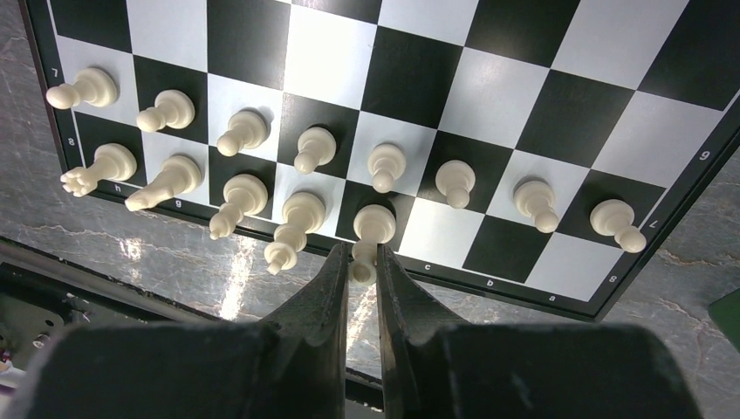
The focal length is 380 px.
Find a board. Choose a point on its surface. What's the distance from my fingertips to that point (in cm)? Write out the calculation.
Where the fingertips would meet: at (363, 255), depth ≈ 14.9 cm
Board: at (409, 78), depth ≈ 14.1 cm
Ahead = object depth − fingertip depth = 14.1 − 14.9 = -0.8 cm
Right of the fingertips ≈ 1.7 cm
Down from the fingertips ≈ -6.7 cm
Straight-line distance = √(ahead² + right² + down²) = √((-0.8)² + 1.7² + (-6.7)²) = 7.0 cm
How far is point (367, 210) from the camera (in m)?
0.168
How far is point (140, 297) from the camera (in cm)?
25.3
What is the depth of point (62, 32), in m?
0.150
